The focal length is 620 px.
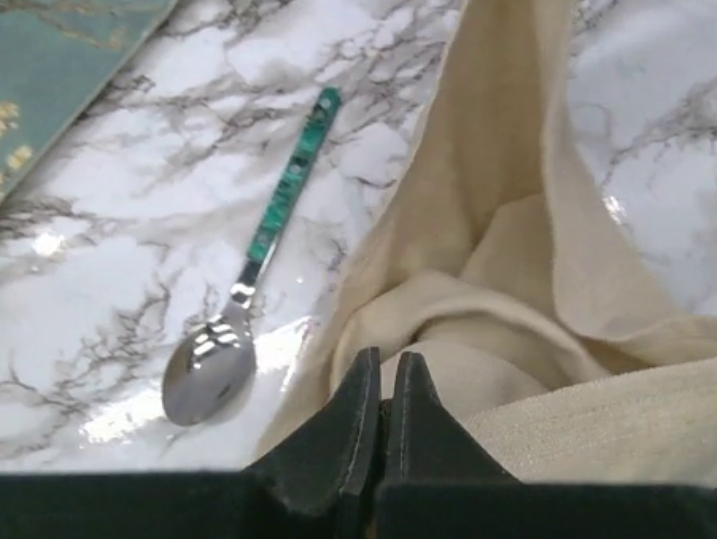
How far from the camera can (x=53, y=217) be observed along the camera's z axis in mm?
383

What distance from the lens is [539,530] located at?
30mm

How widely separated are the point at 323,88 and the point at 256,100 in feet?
0.14

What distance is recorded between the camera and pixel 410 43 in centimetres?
39.8

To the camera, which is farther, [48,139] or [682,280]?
[48,139]

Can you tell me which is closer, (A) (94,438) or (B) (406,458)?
(B) (406,458)

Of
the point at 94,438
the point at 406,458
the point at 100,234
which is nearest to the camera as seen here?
the point at 406,458

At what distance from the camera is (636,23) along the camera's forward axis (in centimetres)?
39.5

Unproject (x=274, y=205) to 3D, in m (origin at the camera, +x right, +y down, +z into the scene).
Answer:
(-0.048, -0.037, 0.369)

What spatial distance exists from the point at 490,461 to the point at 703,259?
341 mm

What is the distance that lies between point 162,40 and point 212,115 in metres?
0.06

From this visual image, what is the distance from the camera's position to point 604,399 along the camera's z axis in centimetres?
18.3

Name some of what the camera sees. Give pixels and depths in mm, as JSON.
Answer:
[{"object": "spoon", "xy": [261, 264], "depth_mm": 364}]

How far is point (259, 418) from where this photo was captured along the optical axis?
1.159ft

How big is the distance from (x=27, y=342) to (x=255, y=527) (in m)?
0.37

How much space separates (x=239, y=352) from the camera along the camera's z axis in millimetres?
343

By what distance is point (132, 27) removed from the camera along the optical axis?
40.1 centimetres

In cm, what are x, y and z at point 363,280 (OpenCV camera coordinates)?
(0.3, 0.6, 34.9)
